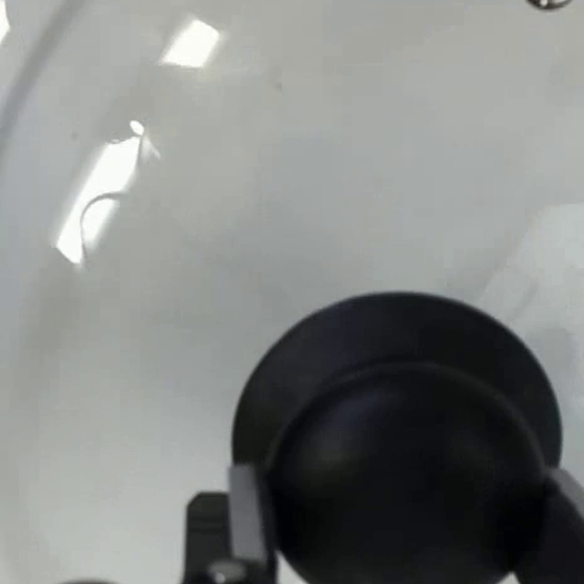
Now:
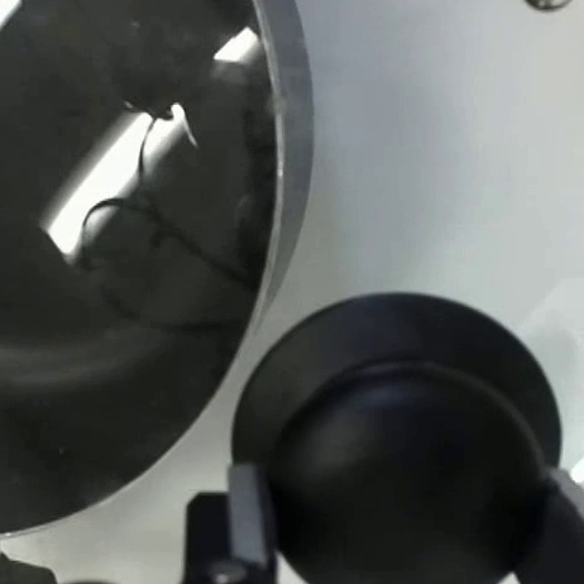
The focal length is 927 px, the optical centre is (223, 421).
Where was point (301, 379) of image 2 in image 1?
moved
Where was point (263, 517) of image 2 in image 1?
on the gripper
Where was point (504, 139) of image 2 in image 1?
out of view
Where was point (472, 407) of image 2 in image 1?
moved
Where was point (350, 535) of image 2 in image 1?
moved
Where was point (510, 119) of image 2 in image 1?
out of view
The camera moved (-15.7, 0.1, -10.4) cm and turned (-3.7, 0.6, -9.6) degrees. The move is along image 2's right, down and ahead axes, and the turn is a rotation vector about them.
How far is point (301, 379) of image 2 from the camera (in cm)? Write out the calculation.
In image 1: it moved, so can't triangulate
Depth ≈ 16.7 cm
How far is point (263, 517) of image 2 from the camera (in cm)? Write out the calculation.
In image 1: it moves with the camera, so can't triangulate
Depth ≈ 14.4 cm
